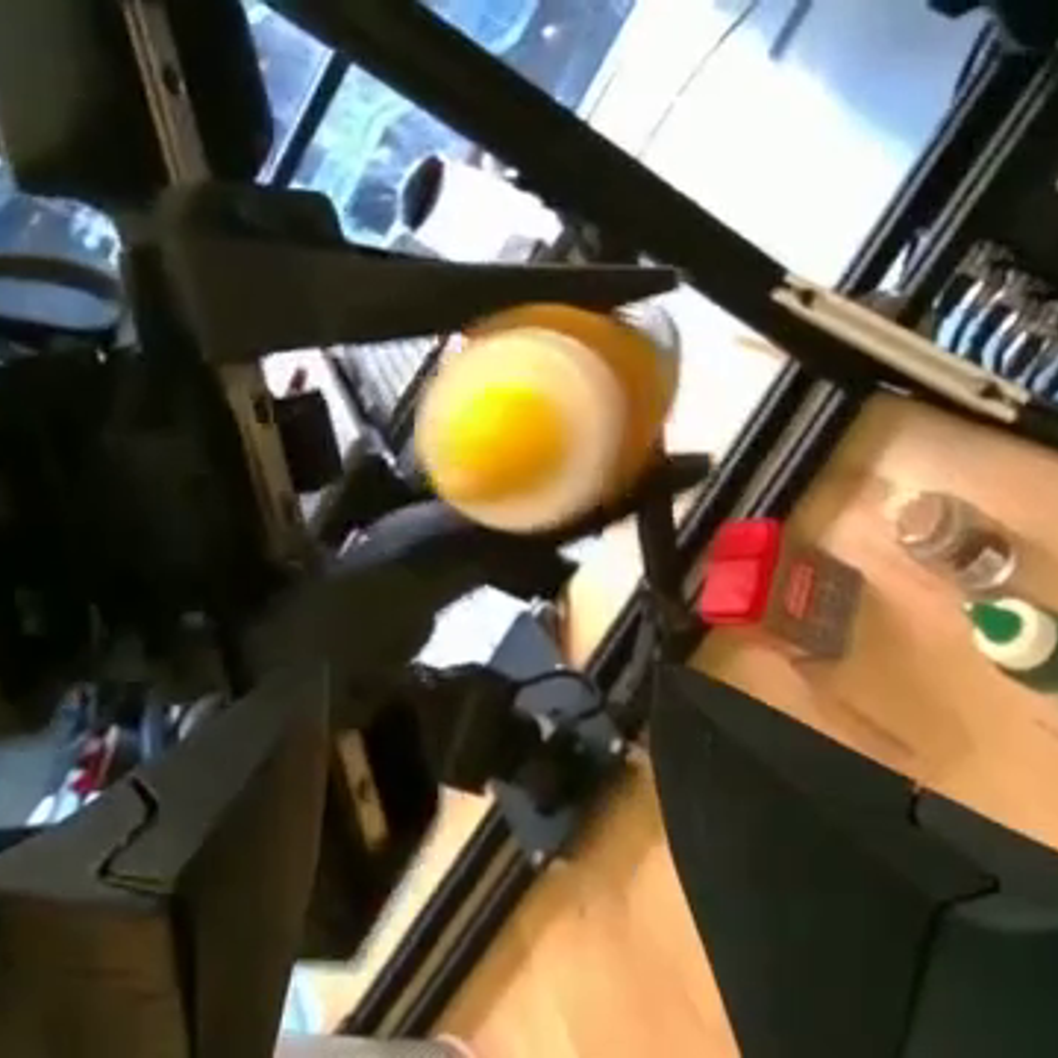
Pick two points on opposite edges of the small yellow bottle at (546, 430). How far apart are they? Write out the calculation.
Physical size ≈ 3.5 cm
Edge pixels: (546, 307), (546, 530)
Size in pixels = 530 - 307 = 223 px
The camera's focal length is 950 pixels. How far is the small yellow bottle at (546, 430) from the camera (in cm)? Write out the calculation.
Distance from the camera = focal length × physical size / size in pixels = 950 × 3.5 / 223 = 14.9 cm
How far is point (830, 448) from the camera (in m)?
0.651
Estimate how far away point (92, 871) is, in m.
0.061
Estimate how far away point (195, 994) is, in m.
0.061
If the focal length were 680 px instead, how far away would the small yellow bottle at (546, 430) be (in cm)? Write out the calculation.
Distance from the camera = focal length × physical size / size in pixels = 680 × 3.5 / 223 = 10.7 cm
